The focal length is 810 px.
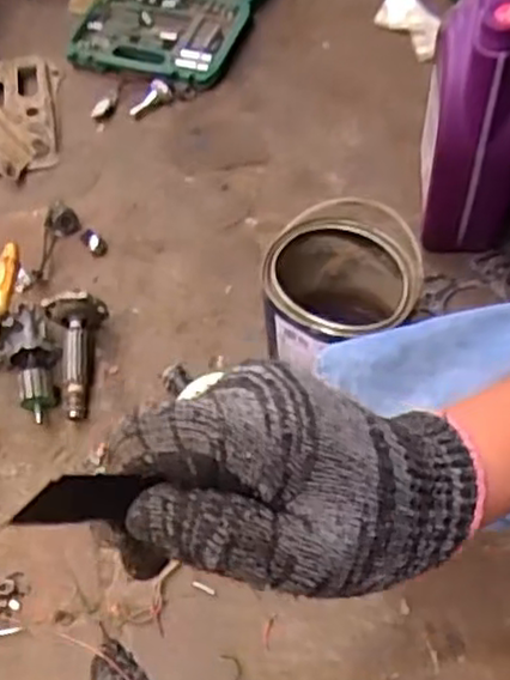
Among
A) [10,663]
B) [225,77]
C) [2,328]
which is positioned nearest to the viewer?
[10,663]

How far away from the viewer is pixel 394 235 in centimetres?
84.8

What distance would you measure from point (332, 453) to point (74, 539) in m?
0.680

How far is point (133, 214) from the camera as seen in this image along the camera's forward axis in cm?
108.9

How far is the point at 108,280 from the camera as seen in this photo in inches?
40.39

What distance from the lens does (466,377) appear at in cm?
50.1

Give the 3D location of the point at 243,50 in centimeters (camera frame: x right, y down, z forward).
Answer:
(-1.9, -40.8, 124.6)

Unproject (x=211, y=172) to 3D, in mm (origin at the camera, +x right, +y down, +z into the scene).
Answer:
(-59, -214, 1117)

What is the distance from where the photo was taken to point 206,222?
1.074 metres

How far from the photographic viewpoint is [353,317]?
0.977 m

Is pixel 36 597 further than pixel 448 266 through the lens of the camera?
No

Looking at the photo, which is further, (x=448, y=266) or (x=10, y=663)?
(x=448, y=266)

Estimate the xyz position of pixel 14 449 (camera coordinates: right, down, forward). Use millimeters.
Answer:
(-274, 126, 908)

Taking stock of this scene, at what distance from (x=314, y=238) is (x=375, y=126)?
35.4 centimetres

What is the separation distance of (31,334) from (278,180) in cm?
39.5

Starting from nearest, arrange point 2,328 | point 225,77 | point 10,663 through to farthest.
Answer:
1. point 10,663
2. point 2,328
3. point 225,77

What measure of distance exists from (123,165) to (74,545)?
0.543m

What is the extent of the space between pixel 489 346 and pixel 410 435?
20.9 cm

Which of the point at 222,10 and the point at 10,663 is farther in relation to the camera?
the point at 222,10

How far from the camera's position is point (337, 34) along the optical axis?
1.262 m

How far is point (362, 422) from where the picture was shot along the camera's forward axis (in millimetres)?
257

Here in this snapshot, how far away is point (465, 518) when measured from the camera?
0.898 feet

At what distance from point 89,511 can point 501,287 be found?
1.803ft
